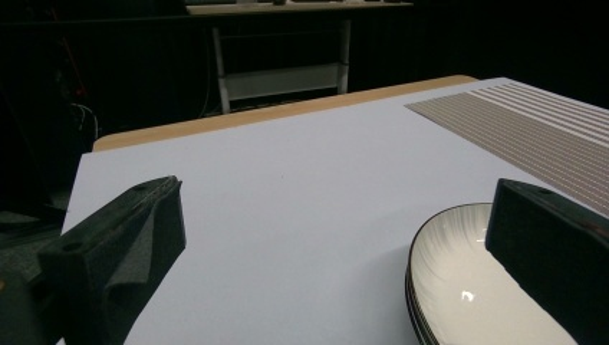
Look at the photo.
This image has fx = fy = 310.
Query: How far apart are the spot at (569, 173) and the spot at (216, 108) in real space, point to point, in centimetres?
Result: roughly 173.4 centimetres
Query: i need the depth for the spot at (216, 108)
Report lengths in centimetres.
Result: Estimated at 183.8 centimetres.
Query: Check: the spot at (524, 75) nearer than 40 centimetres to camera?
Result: No.
